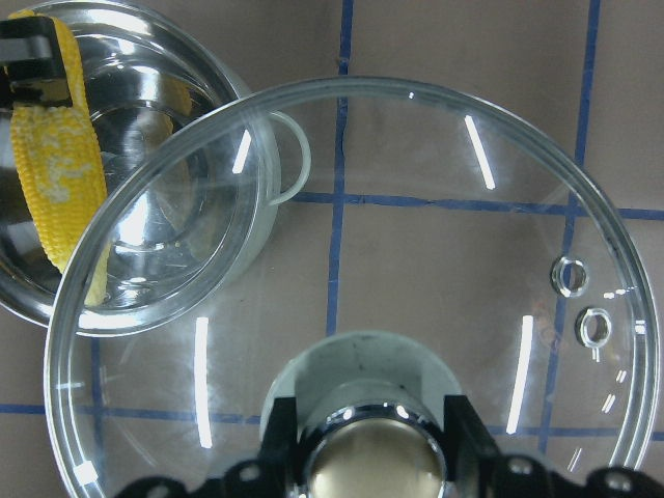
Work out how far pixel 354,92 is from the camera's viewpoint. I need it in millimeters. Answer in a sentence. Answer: In camera coordinates, pixel 354,92 has a depth of 185 mm.
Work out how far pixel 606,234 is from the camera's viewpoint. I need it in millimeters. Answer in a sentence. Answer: In camera coordinates, pixel 606,234 has a depth of 192 mm.
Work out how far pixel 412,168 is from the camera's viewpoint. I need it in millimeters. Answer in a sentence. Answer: In camera coordinates, pixel 412,168 has a depth of 473 mm.
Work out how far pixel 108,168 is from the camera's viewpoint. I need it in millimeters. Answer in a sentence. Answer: In camera coordinates, pixel 108,168 has a depth of 431 mm.
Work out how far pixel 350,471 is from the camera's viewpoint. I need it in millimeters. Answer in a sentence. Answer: In camera coordinates, pixel 350,471 has a depth of 133 mm.
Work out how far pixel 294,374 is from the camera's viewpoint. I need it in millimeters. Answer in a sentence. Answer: In camera coordinates, pixel 294,374 has a depth of 159 mm.
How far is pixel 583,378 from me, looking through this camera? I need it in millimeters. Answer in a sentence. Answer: The estimated depth of pixel 583,378 from the camera is 503 mm.
